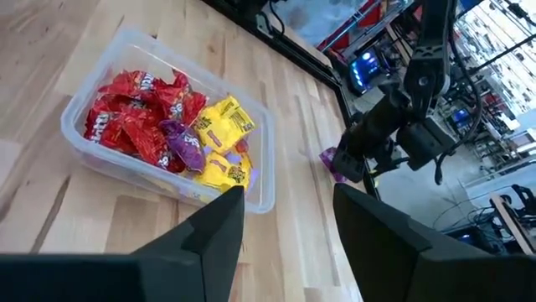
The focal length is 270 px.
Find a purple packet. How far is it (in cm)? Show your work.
Pixel: (181, 135)
Opposite edges: (172, 120), (198, 171)
Size in the image = sqrt((198 - 172)^2 + (171 - 120)^2) = 57 px
Real size: about 6.1 cm
Distance from the camera = focal length * real size / size in the image = 270 * 6.1 / 57 = 28.9 cm
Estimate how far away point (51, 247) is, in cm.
23.0
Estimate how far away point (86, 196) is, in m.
0.265
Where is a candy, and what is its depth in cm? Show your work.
Pixel: (224, 124)
Opposite edges: (208, 107), (237, 142)
Size in the image = sqrt((237 - 208)^2 + (142 - 107)^2) = 45 px
Real size: about 5.8 cm
Distance from the camera = focal length * real size / size in the image = 270 * 5.8 / 45 = 34.8 cm
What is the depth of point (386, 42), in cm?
329.6
